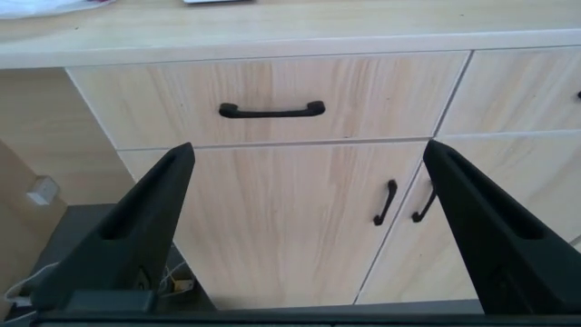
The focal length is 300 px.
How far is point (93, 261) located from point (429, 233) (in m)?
0.72

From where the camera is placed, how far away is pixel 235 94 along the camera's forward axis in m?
0.37

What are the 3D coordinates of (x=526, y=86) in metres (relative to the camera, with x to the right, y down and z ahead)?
(0.322, -0.105, 0.399)

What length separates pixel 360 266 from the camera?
84.7 cm

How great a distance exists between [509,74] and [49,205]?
1488 millimetres

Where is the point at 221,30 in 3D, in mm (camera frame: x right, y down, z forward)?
(-77, -152, 337)

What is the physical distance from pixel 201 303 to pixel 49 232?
69.7 cm

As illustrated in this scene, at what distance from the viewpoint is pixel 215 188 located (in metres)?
0.53

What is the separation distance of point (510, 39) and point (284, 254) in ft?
2.05

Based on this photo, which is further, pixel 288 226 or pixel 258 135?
pixel 288 226

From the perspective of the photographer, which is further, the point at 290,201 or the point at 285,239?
the point at 285,239

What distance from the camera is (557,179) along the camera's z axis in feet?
1.84

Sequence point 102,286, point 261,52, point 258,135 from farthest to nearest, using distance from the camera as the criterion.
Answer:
point 258,135
point 261,52
point 102,286

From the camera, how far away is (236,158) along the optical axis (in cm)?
46.6

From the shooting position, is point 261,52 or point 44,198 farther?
point 44,198

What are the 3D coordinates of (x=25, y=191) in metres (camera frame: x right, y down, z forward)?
(-0.968, 0.101, 1.085)

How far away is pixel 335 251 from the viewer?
75.5 centimetres

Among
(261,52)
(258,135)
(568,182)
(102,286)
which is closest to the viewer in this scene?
(102,286)

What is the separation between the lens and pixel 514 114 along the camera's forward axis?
44.3 cm

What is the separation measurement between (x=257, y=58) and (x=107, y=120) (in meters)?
0.22

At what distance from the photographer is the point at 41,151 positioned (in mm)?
1008

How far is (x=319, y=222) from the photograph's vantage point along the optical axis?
652 millimetres

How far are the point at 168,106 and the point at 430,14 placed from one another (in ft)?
1.13
